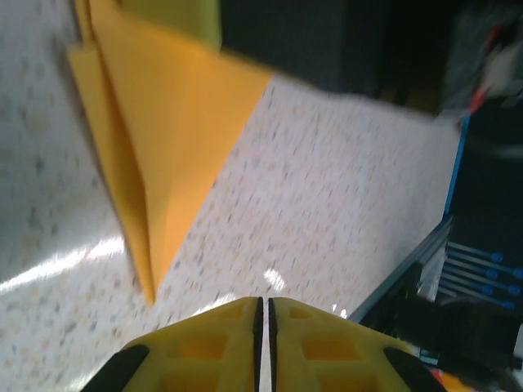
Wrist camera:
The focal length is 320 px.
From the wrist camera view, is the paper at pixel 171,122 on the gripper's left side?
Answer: yes
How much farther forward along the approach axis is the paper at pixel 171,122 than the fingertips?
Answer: 53 mm more.
